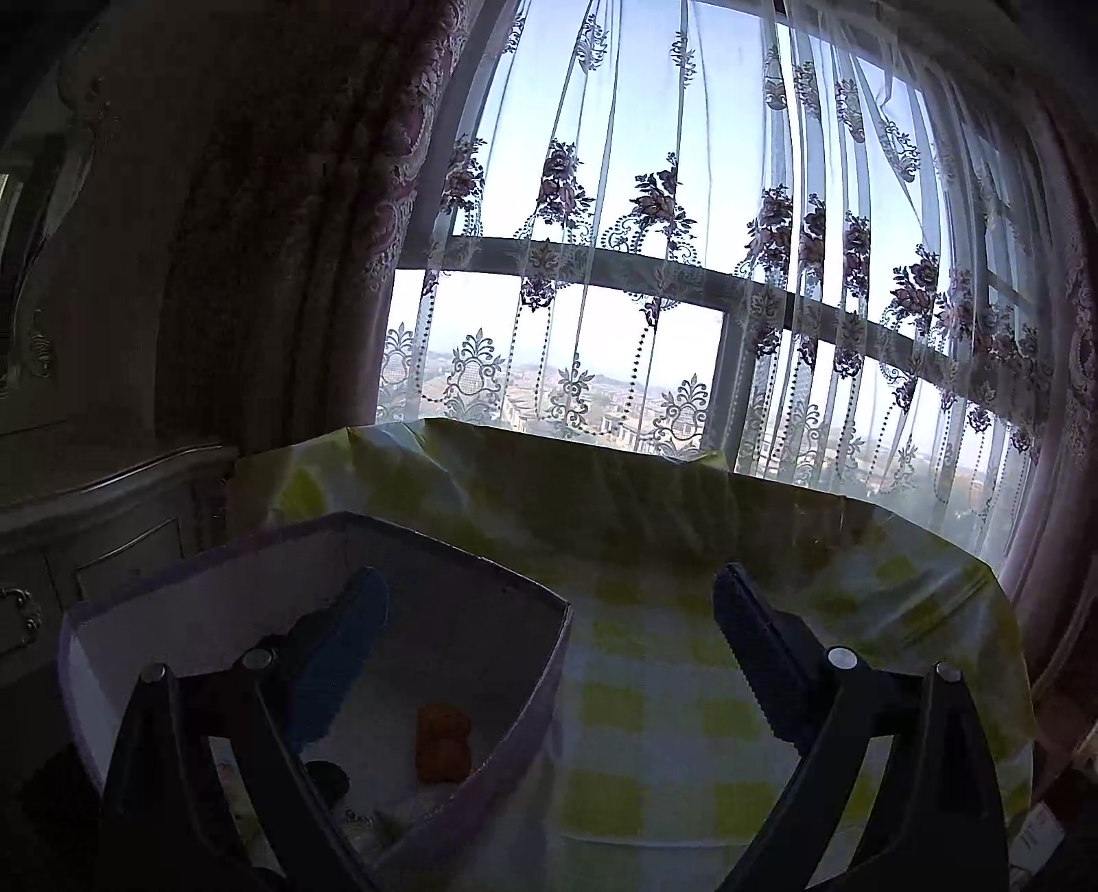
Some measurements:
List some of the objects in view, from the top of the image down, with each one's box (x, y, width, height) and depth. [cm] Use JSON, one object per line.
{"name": "yellow checkered tablecloth", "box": [230, 419, 803, 473], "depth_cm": 27.1}
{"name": "orange toy", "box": [416, 703, 55, 80], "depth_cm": 23.2}

